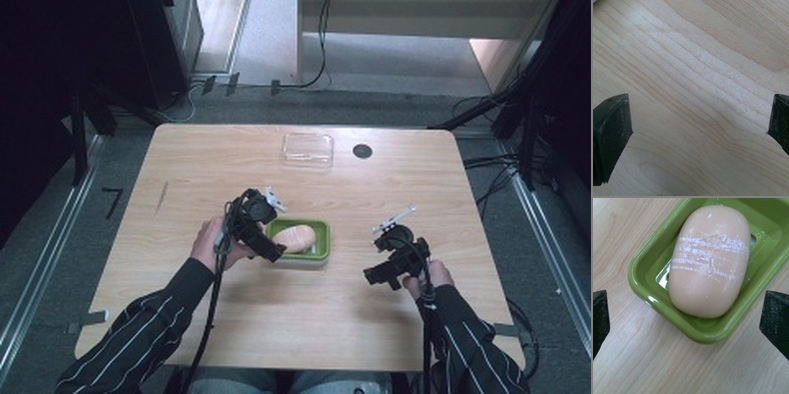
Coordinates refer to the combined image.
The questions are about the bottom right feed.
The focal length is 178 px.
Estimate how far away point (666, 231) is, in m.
0.146
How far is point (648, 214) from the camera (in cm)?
18.2
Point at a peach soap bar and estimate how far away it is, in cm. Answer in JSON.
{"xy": [710, 259], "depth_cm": 12.8}
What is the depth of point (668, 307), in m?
0.133
